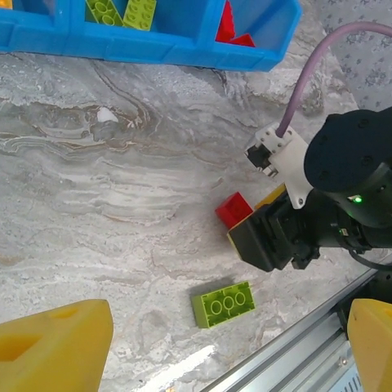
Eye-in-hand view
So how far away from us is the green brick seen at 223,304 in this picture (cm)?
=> 32.1 cm
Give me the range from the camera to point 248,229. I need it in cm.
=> 29.7 cm
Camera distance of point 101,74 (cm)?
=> 35.9 cm
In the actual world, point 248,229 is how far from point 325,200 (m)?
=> 0.074 m
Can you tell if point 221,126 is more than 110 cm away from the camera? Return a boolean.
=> false
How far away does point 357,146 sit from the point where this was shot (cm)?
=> 17.9 cm
